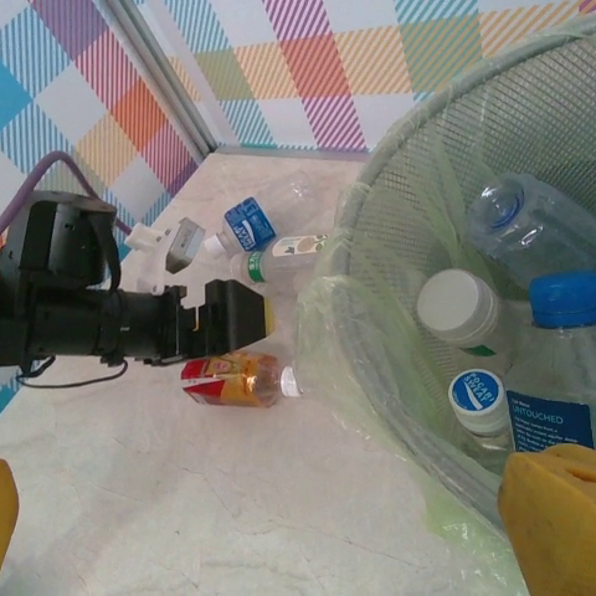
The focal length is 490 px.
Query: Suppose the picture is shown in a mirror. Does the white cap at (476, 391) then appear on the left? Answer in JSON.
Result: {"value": "yes"}
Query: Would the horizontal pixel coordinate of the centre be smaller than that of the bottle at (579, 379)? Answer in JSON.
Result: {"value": "yes"}
